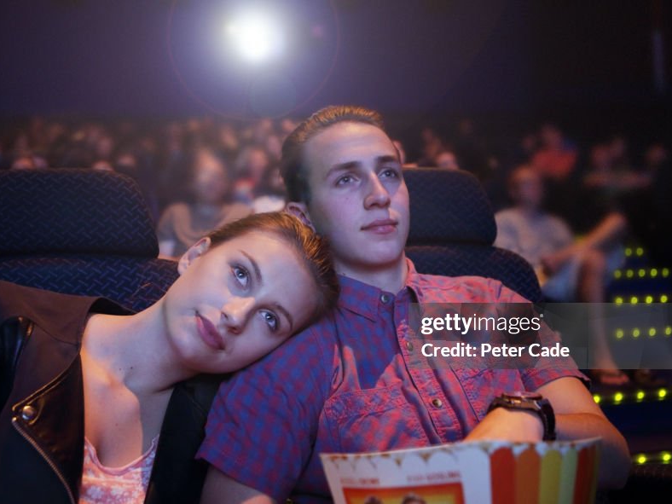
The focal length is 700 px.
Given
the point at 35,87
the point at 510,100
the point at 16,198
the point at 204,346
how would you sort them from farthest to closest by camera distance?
the point at 510,100 → the point at 35,87 → the point at 16,198 → the point at 204,346

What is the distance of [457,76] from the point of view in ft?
16.8

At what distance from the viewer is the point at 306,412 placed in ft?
3.75

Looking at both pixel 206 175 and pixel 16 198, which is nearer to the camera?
pixel 16 198

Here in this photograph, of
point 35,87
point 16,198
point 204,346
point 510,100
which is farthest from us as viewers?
point 510,100

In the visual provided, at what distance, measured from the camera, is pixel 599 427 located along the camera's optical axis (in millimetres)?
1122

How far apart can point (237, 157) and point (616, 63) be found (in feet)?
10.0

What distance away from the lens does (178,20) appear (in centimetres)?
456

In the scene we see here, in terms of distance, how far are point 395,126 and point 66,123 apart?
2179mm

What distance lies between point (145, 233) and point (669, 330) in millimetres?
2578

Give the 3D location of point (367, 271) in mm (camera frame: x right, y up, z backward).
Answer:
(61, -37, -1338)

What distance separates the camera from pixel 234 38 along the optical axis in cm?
468

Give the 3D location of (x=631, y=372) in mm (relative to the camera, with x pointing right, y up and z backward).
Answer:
(1380, -562, -3301)

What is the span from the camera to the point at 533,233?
4.26 m

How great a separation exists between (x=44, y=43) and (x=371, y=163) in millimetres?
3735

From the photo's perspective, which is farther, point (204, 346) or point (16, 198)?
point (16, 198)

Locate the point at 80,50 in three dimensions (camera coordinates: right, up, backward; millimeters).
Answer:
(-1624, 1279, -4428)

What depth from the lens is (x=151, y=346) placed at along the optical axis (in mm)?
1176

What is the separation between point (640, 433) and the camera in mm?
2440

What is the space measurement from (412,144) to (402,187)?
12.3ft

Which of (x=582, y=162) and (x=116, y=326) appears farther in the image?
(x=582, y=162)

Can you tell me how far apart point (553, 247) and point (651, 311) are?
0.98 m

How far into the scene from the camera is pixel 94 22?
4.46 metres
